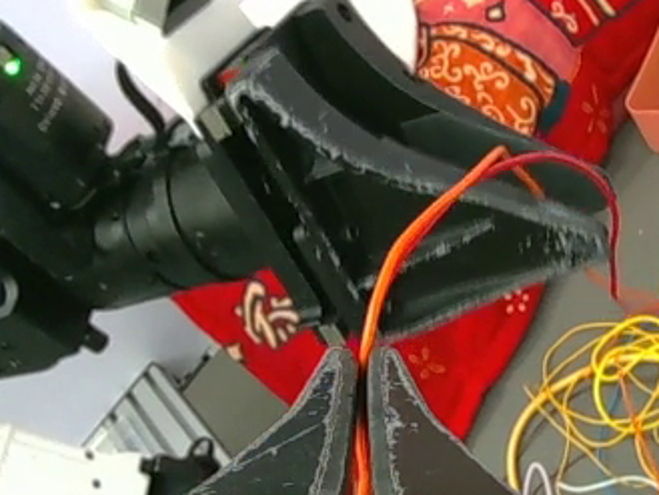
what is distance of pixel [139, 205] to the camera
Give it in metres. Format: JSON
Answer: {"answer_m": 0.282}
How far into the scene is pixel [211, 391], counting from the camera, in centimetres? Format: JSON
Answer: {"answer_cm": 84.4}
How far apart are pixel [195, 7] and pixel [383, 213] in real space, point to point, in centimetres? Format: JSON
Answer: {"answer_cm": 8.4}
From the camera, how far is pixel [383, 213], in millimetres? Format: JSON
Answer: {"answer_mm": 241}
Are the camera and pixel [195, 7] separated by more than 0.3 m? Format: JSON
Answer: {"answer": false}
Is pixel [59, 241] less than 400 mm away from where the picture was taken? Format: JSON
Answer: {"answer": true}
